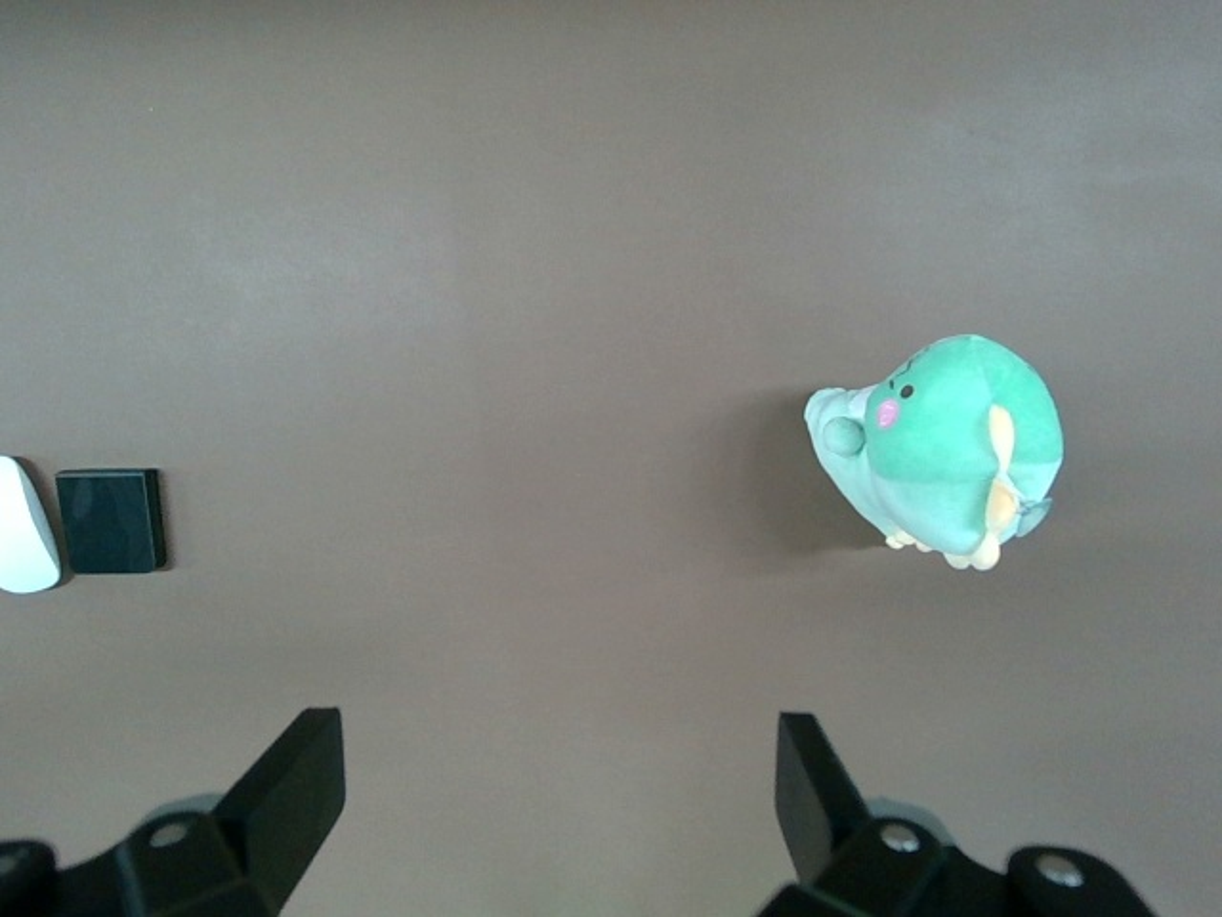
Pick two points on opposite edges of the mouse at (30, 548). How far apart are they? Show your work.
True size ≈ 9.2 cm
Edges: (30, 482), (30, 593)
Apparent size = 593 - 482 = 111 px
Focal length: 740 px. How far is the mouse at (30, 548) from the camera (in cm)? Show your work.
Depth = focal length * true size / apparent size = 740 * 9.2 / 111 = 61.3 cm
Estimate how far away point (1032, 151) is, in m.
0.536
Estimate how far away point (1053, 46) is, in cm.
52.4
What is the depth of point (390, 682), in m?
0.616
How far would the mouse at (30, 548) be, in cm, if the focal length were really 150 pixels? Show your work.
Depth = focal length * true size / apparent size = 150 * 9.2 / 111 = 12.4 cm
